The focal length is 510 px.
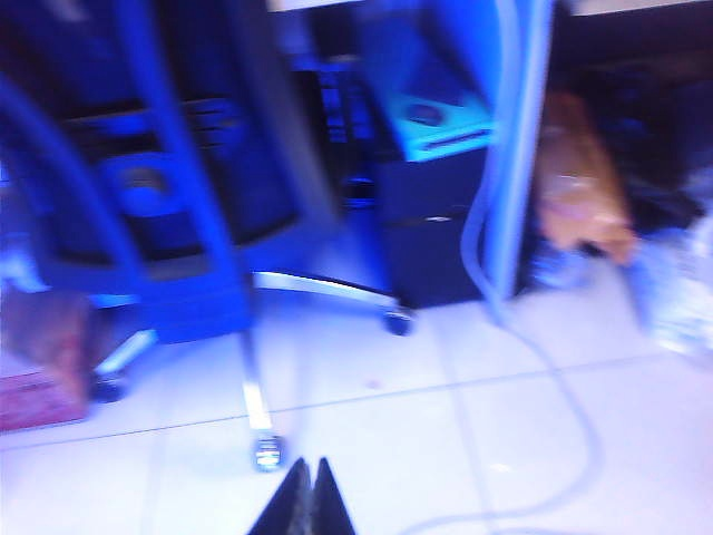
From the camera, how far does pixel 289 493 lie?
0.087 m

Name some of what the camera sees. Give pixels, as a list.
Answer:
- chair (157,200)
- black computer tower (435,240)
- white cable (557,379)

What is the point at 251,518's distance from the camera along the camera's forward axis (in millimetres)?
839

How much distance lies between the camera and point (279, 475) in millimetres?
888
